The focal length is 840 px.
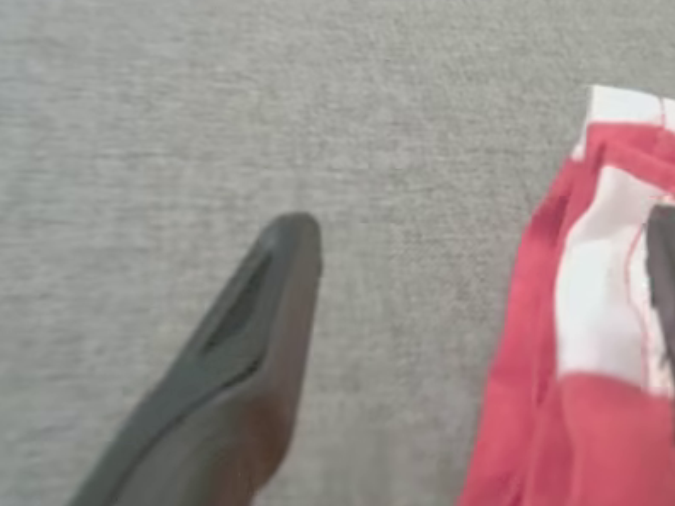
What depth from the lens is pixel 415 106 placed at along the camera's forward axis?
0.17m

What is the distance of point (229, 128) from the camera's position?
156mm

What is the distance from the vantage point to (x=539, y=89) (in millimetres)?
175

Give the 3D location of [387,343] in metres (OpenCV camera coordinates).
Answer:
(0.008, 0.014, 0.133)

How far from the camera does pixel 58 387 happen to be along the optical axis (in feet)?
0.41

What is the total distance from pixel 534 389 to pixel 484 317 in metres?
0.02

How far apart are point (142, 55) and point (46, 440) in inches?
3.06

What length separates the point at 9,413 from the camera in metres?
0.12

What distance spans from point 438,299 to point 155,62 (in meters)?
0.07

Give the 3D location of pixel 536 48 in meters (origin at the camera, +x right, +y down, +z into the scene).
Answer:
(0.045, -0.047, 0.184)

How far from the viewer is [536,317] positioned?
0.436 ft

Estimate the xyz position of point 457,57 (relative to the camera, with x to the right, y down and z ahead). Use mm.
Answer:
(26, -43, 178)

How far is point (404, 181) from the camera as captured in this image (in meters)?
0.15

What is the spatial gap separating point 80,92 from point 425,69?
67 mm

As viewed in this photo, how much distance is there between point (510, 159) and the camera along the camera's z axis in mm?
160

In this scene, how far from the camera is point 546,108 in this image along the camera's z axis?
17.1 cm
